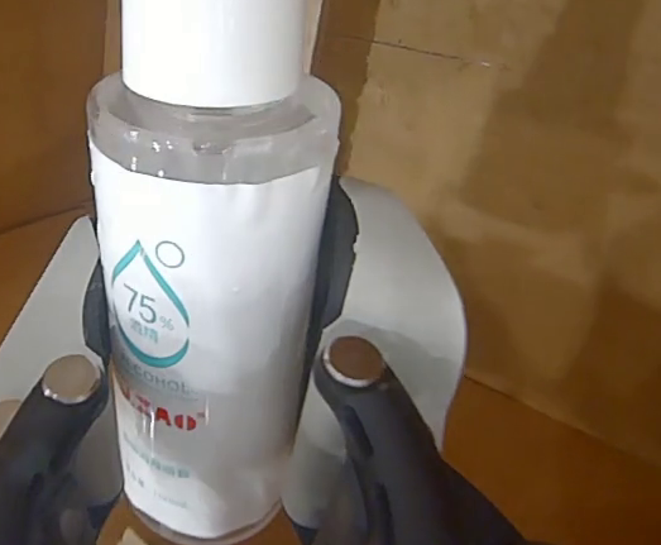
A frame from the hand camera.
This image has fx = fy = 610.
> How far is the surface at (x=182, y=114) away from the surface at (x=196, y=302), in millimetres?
30 millimetres
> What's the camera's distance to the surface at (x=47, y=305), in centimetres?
9.6 centimetres
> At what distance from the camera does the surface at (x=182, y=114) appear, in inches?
3.4 inches
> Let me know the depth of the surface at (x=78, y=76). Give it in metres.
0.262 metres
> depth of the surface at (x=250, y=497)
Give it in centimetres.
12.5 centimetres
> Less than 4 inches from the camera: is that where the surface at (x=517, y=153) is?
No
